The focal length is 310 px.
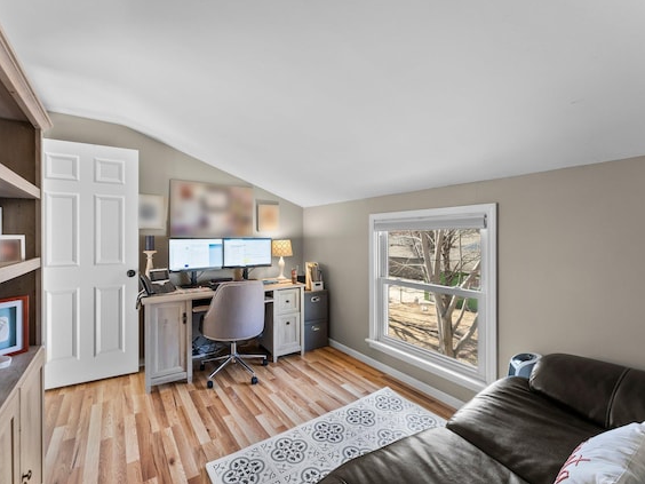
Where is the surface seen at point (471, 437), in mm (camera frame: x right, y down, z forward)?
(648, 855, 1375)

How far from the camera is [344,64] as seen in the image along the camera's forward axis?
1.47m

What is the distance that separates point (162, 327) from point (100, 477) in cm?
112

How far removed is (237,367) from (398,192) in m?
2.28

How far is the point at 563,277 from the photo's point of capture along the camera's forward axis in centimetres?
186

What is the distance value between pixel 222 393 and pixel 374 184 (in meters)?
2.20

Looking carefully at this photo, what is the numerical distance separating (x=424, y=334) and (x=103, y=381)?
2.93 meters

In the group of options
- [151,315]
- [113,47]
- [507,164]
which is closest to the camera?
[113,47]

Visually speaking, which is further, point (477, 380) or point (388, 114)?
point (477, 380)

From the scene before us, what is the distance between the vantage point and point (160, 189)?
3.12 meters

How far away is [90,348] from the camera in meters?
2.65

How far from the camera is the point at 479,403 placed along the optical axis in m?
1.58

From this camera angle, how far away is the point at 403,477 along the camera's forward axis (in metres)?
1.12

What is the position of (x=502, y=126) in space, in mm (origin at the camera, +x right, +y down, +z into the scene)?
(937, -604, 1646)

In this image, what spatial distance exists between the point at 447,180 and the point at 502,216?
0.45 meters

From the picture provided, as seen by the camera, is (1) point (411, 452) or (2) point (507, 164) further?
(2) point (507, 164)

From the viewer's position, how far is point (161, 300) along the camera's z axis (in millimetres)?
2513

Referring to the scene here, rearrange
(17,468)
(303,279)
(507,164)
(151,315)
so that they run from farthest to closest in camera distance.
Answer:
(303,279), (151,315), (507,164), (17,468)

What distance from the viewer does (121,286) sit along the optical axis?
279cm

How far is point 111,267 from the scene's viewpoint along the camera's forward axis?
2.74 m

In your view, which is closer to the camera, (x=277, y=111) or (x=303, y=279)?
(x=277, y=111)

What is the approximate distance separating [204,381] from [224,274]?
114 centimetres

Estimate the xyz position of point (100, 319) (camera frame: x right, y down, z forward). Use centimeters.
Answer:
(-202, 71, 270)
